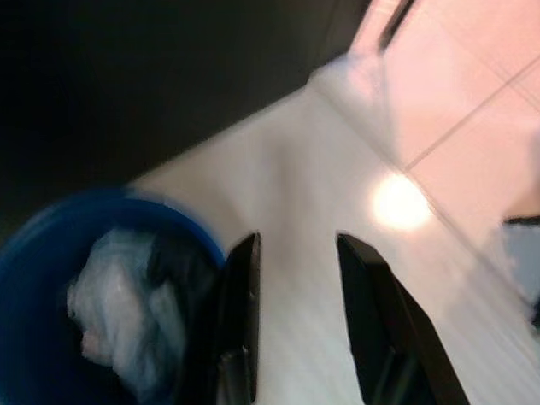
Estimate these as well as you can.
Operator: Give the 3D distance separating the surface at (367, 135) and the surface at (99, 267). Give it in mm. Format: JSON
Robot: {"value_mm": 679}
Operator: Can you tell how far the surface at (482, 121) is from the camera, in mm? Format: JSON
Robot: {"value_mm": 956}
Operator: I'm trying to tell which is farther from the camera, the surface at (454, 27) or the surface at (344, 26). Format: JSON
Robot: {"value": "surface at (454, 27)"}
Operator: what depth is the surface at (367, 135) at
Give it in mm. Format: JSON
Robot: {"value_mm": 884}
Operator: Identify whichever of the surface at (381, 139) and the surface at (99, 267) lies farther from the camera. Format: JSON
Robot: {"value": "surface at (381, 139)"}
